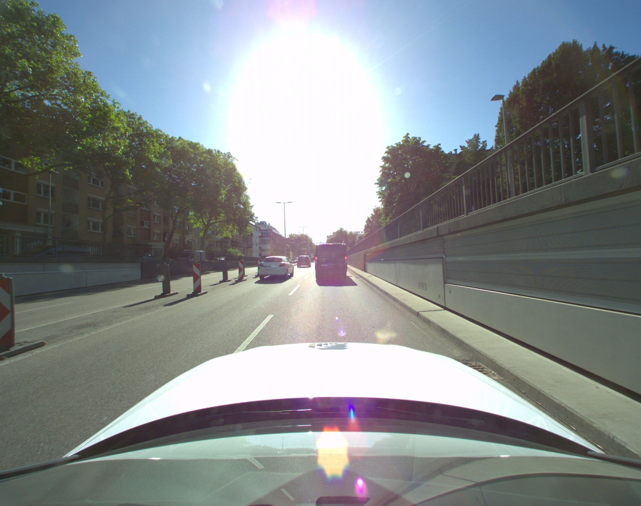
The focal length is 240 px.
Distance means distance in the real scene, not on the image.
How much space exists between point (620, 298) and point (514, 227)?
1477mm

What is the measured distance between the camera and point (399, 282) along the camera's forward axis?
366 inches

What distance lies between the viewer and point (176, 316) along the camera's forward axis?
235 inches

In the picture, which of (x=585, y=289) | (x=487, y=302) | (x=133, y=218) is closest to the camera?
(x=585, y=289)

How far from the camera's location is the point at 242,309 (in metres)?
6.62

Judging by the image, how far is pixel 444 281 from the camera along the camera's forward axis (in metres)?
5.70

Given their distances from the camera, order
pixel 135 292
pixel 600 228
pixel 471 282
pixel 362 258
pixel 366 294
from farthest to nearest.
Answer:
pixel 362 258
pixel 135 292
pixel 366 294
pixel 471 282
pixel 600 228

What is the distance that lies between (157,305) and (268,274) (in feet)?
21.9

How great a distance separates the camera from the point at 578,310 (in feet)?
8.68

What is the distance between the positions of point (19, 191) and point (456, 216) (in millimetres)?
35035

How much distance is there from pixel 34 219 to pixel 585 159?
36.3 metres

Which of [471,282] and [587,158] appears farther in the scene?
[471,282]

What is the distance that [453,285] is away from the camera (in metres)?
5.28

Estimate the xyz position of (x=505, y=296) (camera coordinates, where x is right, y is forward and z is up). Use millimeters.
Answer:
(2795, 3707, -685)

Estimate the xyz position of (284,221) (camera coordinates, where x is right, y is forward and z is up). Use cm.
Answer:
(-546, 3263, 399)

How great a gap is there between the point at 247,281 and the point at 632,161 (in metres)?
14.0

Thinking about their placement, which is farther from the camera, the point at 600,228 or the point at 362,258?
the point at 362,258

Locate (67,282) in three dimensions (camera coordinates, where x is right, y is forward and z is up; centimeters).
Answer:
(-1383, 1288, -161)

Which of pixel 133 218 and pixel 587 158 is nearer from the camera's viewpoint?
pixel 587 158

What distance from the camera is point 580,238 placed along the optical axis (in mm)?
2612

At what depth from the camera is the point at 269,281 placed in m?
13.8

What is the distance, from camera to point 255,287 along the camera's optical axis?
11130 millimetres

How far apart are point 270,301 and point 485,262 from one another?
239 inches
